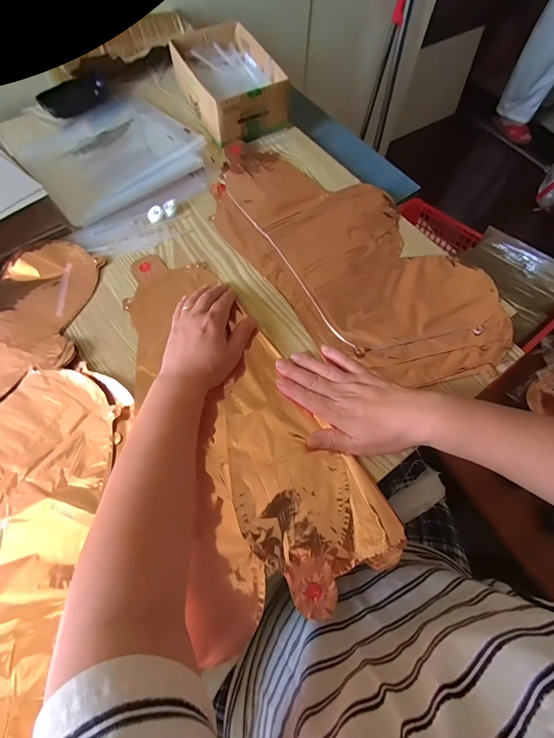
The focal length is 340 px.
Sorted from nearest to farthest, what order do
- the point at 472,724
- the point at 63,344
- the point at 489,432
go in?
the point at 472,724 < the point at 489,432 < the point at 63,344

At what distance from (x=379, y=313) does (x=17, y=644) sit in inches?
19.41

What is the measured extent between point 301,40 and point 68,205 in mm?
771

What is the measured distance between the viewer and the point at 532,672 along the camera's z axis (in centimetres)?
19.2

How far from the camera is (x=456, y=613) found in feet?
0.885

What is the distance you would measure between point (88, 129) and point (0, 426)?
1.629 ft

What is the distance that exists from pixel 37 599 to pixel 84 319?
299mm

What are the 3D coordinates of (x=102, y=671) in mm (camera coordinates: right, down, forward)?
(-88, 152, 169)

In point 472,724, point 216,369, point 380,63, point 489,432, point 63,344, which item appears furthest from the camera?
point 380,63

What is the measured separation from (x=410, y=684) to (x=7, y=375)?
47.4cm

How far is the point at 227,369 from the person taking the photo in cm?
36.7

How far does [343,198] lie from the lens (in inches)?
19.66

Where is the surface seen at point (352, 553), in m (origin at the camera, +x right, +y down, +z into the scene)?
(0.071, 0.175, 0.319)

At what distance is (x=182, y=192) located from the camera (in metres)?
0.505

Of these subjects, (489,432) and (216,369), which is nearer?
(489,432)

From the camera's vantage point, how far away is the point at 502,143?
1.884 m

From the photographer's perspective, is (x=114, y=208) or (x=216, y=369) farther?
(x=114, y=208)

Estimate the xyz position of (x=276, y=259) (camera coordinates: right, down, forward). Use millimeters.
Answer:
(0, -148, 456)

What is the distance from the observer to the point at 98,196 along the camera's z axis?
49.0 centimetres

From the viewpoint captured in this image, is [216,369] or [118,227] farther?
[118,227]

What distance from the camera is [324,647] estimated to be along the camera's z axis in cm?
28.9

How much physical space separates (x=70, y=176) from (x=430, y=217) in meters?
0.824

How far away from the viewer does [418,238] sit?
1.560ft
